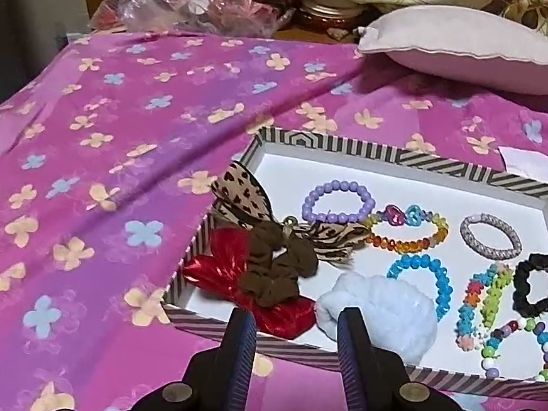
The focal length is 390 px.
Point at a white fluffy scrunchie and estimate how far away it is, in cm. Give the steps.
Location: (384, 313)
Endpoints: (320, 295), (437, 332)
Apparent size = √((437 − 320)² + (332 − 295)²) = 123 px
True size ≈ 8.4 cm
Distance from the camera = focal length × true size / apparent size = 390 × 8.4 / 123 = 26.6 cm
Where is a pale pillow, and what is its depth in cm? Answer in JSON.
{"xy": [474, 56], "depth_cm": 45.6}
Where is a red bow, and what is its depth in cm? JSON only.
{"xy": [229, 278], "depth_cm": 28.4}
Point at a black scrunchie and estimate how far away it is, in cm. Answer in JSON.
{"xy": [542, 286], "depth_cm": 30.3}
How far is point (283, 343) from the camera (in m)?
0.239
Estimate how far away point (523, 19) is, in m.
0.799
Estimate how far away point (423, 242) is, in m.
0.333
